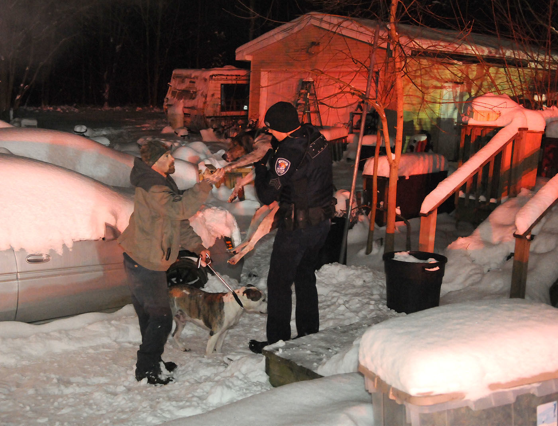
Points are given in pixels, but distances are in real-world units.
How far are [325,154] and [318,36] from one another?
1232cm

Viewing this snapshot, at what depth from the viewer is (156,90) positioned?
123ft

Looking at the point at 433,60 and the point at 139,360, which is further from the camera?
the point at 433,60

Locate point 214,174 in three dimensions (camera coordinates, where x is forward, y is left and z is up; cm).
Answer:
(376, 44, 27)

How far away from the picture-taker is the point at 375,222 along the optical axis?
871 centimetres

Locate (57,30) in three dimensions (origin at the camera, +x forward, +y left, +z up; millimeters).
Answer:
(28609, 11555, 9523)

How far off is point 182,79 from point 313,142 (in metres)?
17.5

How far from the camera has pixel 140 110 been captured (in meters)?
34.4

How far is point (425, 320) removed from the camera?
95.8 inches

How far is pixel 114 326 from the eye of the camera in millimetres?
4738

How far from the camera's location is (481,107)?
7992 mm

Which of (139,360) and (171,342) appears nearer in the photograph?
(139,360)

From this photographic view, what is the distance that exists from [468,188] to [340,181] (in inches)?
176

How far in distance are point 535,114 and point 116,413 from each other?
20.7ft

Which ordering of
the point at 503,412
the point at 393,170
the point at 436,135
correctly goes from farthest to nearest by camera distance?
the point at 436,135 > the point at 393,170 > the point at 503,412

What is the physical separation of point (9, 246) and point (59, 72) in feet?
111

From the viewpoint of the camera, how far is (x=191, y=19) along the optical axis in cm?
3753

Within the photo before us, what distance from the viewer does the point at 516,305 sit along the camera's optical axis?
2.63m

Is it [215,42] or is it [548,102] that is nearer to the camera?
[548,102]

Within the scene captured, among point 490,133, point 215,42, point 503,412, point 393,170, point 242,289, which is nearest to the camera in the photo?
point 503,412

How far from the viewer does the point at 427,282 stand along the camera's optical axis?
505cm

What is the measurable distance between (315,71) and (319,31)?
10002mm

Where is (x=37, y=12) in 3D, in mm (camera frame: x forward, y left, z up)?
(18984, 8387, 6955)
